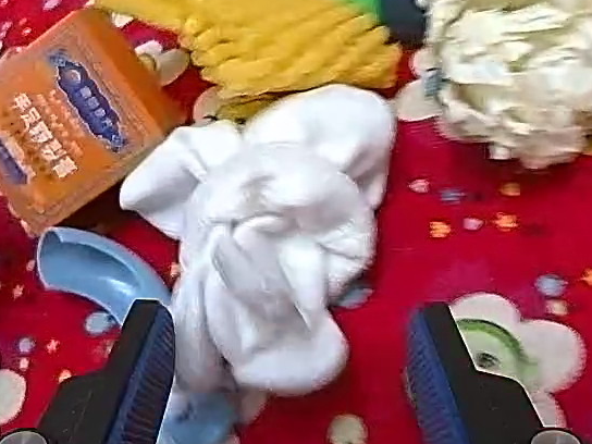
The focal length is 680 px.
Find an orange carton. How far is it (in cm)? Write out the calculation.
Position in the image: (73, 120)
Opposite edges: (18, 48), (115, 186)
Size in pixels = sqrt((115 - 18)**2 + (186 - 48)**2) = 169 px
True size ~ 4.5 cm
Depth = focal length * true size / size in pixels = 680 * 4.5 / 169 = 18.1 cm
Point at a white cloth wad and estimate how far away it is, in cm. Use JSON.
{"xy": [274, 239], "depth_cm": 13.9}
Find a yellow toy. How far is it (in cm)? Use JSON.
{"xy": [258, 33], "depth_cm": 17.0}
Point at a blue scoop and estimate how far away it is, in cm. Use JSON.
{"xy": [100, 267], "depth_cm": 17.1}
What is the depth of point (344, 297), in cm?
16.1
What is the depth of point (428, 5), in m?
0.198
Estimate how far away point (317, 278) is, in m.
0.139
